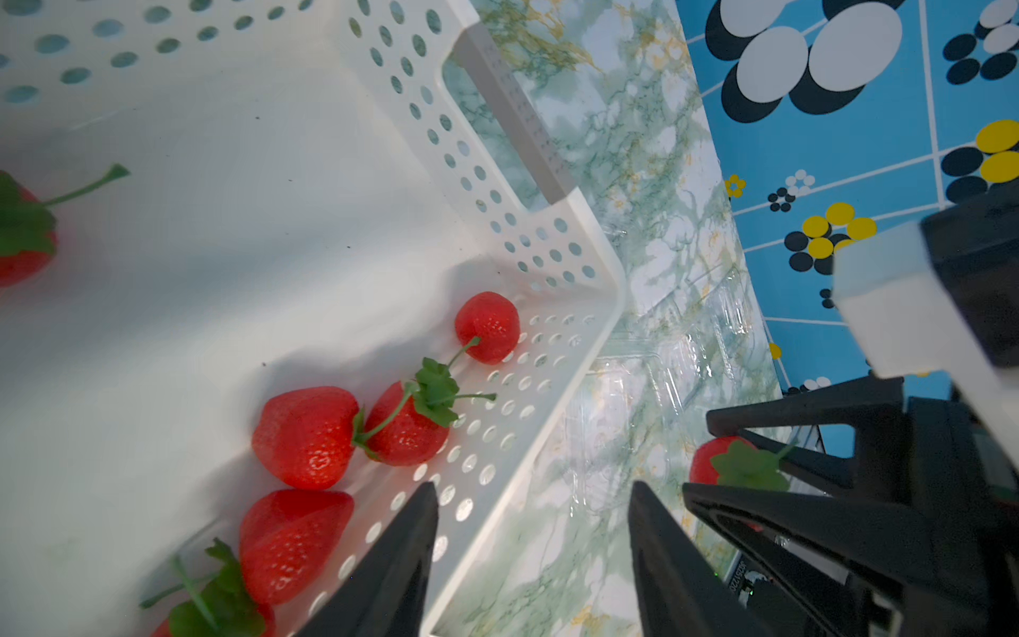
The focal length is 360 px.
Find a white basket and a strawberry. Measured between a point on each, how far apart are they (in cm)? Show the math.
White basket: at (288, 250), depth ≈ 17.3 cm
Strawberry: at (302, 445), depth ≈ 14.8 cm
Offset in the image plane ≈ 8.2 cm
Depth offset = 17.3 − 14.8 = 2.5 cm
Total distance = √(offset in the image plane² + depth offset²) = √(8.2² + 2.5²) = 8.6 cm
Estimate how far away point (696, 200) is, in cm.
42.6
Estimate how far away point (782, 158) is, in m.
0.494
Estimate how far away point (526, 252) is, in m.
0.222
